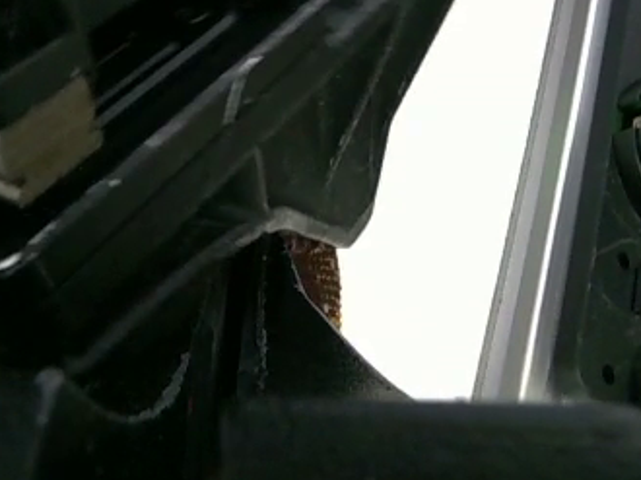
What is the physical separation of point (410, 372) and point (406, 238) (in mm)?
38

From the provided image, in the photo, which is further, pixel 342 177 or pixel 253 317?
pixel 342 177

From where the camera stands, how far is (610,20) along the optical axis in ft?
0.98

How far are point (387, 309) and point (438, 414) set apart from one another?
18.9cm

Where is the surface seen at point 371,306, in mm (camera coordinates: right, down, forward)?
(14, 18, 218)

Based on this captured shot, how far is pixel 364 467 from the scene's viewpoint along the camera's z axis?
0.105 ft

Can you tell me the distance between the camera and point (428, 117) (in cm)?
24.3

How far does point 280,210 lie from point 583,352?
16.4cm

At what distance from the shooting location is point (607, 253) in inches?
10.24

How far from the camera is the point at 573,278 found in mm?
257

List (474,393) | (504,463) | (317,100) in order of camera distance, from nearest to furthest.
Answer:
(504,463)
(317,100)
(474,393)

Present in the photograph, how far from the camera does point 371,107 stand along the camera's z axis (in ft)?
0.44

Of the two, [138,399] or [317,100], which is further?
[317,100]

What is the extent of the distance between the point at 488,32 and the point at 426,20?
15.0 cm

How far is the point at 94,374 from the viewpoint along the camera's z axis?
0.249ft

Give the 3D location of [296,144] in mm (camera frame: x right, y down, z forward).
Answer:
(-4, -14, 113)

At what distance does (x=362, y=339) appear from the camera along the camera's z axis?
0.705 ft

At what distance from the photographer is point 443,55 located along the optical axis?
25.2 cm

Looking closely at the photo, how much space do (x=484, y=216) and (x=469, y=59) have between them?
2.16 inches

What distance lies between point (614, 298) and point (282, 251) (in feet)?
0.55

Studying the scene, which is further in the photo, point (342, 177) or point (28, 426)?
point (342, 177)

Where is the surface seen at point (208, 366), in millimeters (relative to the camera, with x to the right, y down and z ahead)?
(-12, 13, 82)

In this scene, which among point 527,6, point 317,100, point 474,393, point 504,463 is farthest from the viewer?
point 527,6
